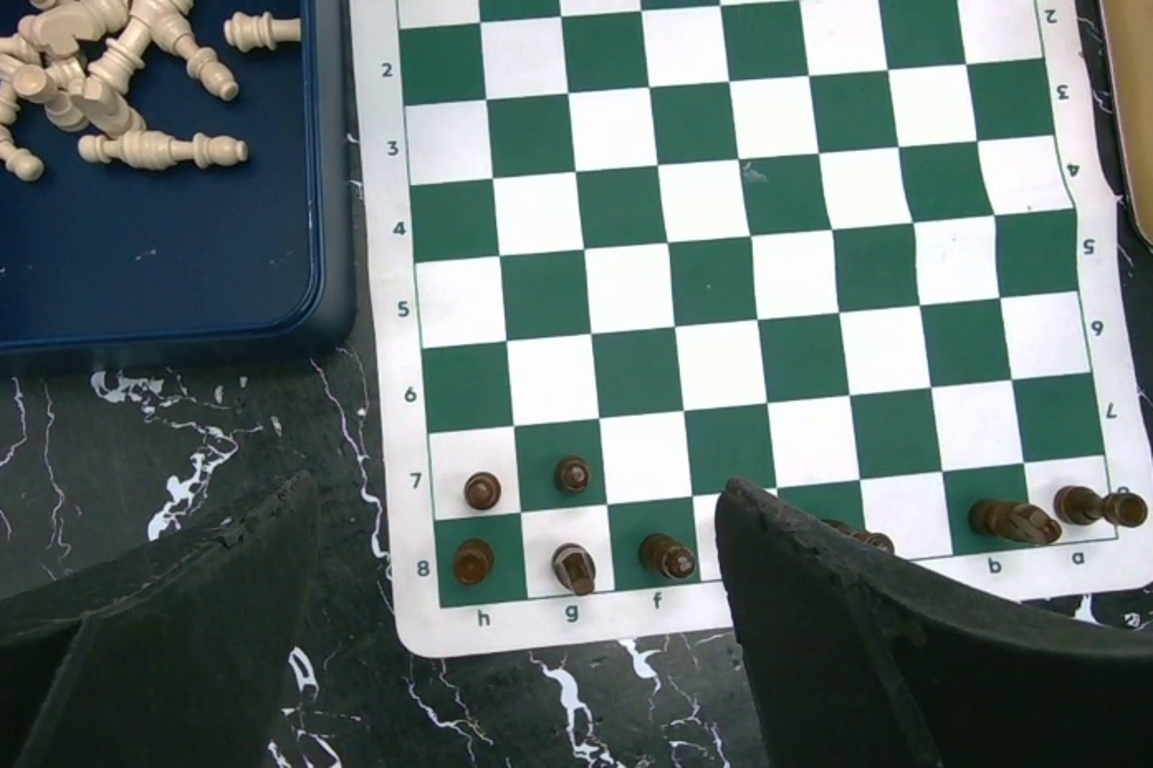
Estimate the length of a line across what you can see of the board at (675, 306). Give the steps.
Actual size: about 33.3 cm
Endpoints: (375, 330), (1117, 271)
Apparent size = sqrt((1117 - 375)^2 + (330 - 271)^2) = 744 px
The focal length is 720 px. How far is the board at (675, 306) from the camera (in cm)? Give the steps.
Depth = focal length * actual size / apparent size = 720 * 33.3 / 744 = 32.2 cm
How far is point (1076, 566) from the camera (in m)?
0.307
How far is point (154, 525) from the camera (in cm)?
30.2
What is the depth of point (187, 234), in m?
0.310
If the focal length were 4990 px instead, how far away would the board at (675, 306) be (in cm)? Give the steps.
Depth = focal length * actual size / apparent size = 4990 * 33.3 / 744 = 223.3 cm
